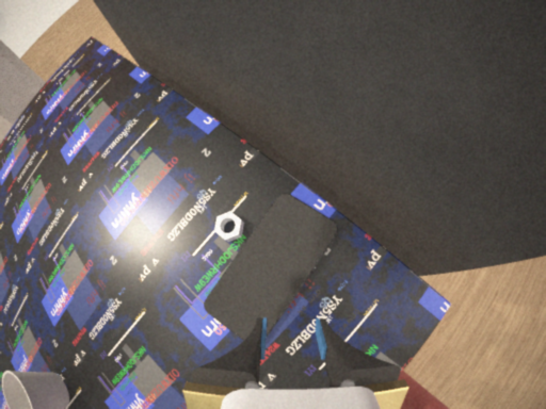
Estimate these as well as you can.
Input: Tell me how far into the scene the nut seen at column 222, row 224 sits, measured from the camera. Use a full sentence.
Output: In this image, the depth of the nut seen at column 222, row 224 is roughly 27.8 centimeters.
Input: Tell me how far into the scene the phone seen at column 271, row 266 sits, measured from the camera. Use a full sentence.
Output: In this image, the depth of the phone seen at column 271, row 266 is roughly 25.9 centimeters.
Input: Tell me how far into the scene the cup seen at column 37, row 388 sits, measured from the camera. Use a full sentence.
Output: In this image, the depth of the cup seen at column 37, row 388 is roughly 19.4 centimeters.
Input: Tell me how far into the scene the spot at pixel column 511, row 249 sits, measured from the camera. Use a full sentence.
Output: In this image, the depth of the spot at pixel column 511, row 249 is roughly 17.3 centimeters.
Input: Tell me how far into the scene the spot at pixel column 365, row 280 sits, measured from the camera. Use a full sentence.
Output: In this image, the depth of the spot at pixel column 365, row 280 is roughly 25.1 centimeters.
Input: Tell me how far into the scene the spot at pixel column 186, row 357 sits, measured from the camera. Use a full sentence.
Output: In this image, the depth of the spot at pixel column 186, row 357 is roughly 24.8 centimeters.
